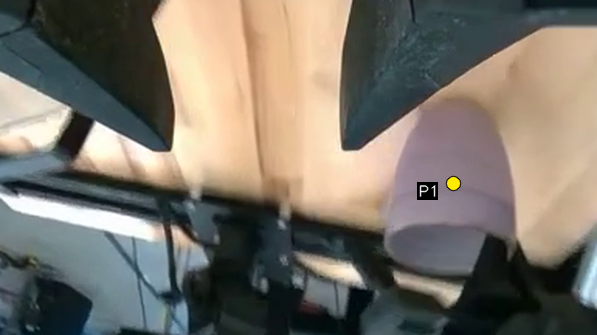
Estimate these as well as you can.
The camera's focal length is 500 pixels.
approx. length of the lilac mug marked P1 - 131mm
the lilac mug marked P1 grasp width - 80mm
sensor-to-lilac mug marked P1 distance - 334mm
